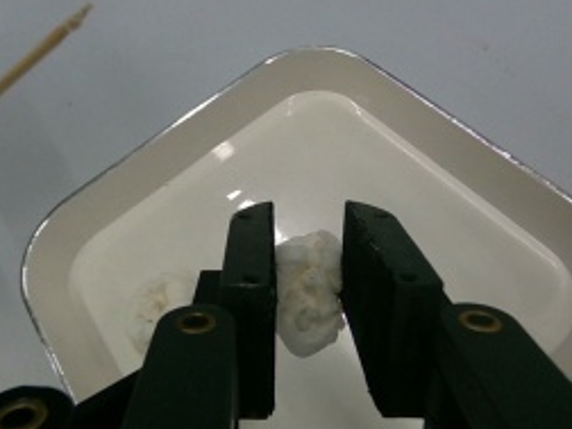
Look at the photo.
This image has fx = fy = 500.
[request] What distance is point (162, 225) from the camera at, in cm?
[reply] 18.6
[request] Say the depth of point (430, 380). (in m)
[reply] 0.073
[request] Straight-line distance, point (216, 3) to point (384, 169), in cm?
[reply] 14.1
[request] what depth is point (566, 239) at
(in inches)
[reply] 5.8
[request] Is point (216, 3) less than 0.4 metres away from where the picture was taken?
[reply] yes
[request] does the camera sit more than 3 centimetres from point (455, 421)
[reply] yes
